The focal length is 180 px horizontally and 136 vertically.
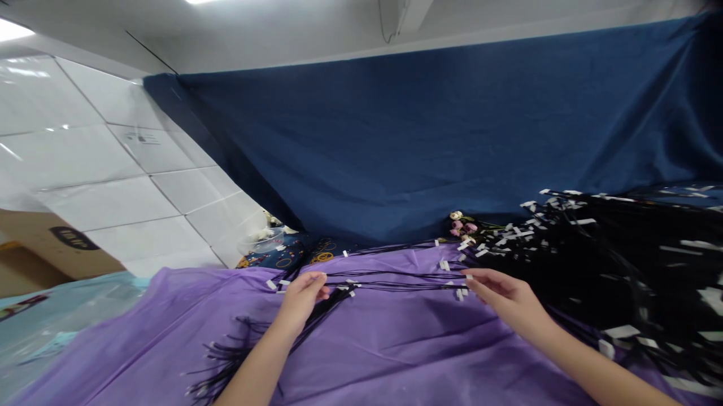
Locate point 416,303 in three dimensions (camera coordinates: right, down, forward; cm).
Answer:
(9.2, 25.9, 33.8)

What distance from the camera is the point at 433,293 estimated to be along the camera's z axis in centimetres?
35.7

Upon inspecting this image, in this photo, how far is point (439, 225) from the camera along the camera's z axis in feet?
1.750

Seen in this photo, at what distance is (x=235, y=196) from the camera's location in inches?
24.78

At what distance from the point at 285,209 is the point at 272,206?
0.043m

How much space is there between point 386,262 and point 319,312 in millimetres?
195

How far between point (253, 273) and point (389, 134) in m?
0.652

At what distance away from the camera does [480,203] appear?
548 mm

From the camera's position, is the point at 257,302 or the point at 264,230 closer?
the point at 257,302

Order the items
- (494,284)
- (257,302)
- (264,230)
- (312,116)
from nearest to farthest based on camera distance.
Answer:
(494,284) → (257,302) → (312,116) → (264,230)

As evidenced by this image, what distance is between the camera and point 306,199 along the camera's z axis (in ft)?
1.729

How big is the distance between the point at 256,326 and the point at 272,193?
0.428 meters

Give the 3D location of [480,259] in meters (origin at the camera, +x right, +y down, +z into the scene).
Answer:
(0.265, 0.185, 0.419)

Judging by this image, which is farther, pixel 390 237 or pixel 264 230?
pixel 264 230

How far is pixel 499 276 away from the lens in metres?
0.268

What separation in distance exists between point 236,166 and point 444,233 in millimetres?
675

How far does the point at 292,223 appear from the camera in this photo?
0.662 m

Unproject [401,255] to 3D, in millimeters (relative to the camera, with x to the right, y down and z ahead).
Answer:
(91, 196, 481)

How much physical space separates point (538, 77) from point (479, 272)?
69.3 centimetres

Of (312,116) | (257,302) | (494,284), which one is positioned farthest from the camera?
(312,116)

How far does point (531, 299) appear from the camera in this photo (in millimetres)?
233

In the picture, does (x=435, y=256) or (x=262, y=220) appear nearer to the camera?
(x=435, y=256)

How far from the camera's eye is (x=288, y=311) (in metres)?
0.268
